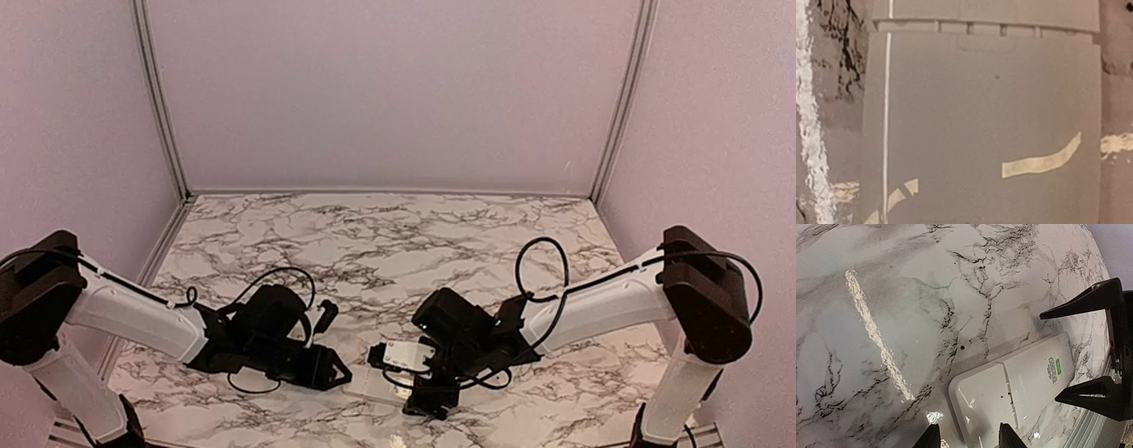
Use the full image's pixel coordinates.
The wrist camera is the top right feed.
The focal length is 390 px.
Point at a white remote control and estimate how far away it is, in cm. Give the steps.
Location: (982, 167)
Edge pixels: (861, 153), (1099, 153)
Size in the image = 1099 − 861 = 238 px
Physical size ≈ 5.7 cm
Depth = focal length × physical size ÷ size in the image = 390 × 5.7 ÷ 238 = 9.3 cm
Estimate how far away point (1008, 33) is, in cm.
9.3
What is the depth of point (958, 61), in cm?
9.2
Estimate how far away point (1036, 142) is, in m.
0.091
